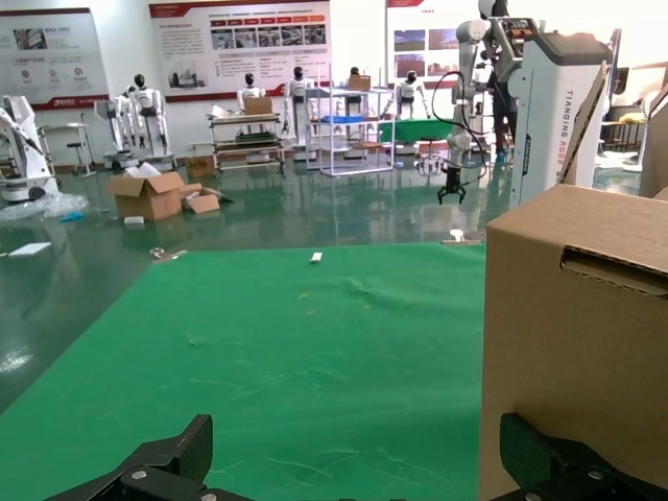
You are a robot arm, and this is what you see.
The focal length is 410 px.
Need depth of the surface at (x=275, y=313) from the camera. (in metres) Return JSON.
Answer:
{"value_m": 0.681}
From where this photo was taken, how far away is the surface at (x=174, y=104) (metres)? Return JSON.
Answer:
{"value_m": 6.099}
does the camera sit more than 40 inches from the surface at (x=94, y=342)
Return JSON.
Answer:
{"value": false}
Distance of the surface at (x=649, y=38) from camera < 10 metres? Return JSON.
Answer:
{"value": true}
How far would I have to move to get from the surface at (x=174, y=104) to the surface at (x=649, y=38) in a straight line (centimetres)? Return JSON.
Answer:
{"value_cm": 647.2}
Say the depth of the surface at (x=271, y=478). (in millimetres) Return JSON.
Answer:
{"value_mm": 386}
